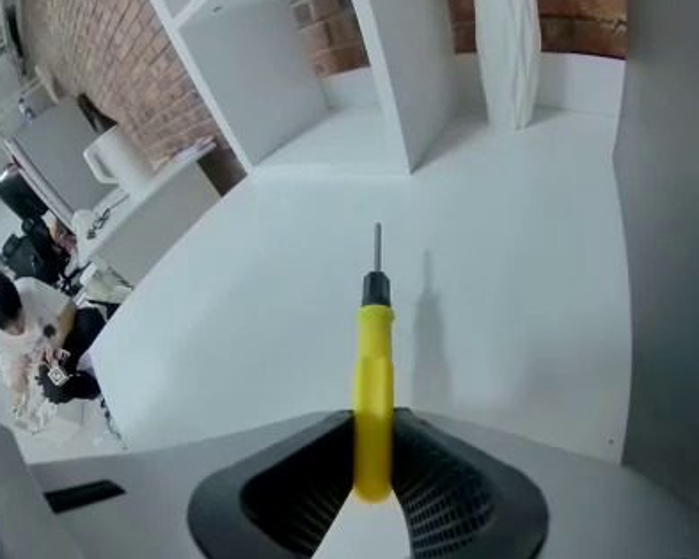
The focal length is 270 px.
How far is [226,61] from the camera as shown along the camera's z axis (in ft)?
1.035

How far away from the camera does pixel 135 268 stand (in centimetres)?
81.3

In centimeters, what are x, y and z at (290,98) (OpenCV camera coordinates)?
(-11.1, -32.2, 42.6)

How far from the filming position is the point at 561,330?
0.413 ft

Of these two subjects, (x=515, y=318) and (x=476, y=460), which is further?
(x=515, y=318)

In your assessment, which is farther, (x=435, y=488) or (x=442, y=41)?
(x=442, y=41)

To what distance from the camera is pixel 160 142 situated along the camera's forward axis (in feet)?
3.803

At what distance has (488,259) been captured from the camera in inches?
6.83

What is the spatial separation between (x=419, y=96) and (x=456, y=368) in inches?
10.59

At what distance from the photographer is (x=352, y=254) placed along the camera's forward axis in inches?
8.73

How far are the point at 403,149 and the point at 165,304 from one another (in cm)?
30.6

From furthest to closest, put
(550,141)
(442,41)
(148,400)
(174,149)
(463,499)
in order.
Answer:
(174,149) > (442,41) > (550,141) > (148,400) > (463,499)

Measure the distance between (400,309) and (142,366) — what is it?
0.254 m

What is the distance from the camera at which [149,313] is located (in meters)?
0.278

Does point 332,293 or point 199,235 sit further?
point 199,235

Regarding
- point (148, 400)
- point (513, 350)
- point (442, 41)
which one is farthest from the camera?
point (442, 41)

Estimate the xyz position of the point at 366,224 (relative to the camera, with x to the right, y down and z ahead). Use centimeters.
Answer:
(1.5, -5.0, 24.0)

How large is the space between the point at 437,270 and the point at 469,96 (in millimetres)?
345

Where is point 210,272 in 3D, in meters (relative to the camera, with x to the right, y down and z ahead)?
(-0.154, -0.008, 0.282)

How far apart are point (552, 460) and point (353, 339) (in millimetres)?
135

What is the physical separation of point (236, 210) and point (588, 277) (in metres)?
0.394

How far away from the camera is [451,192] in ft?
0.760

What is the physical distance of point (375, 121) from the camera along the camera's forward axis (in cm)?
37.6
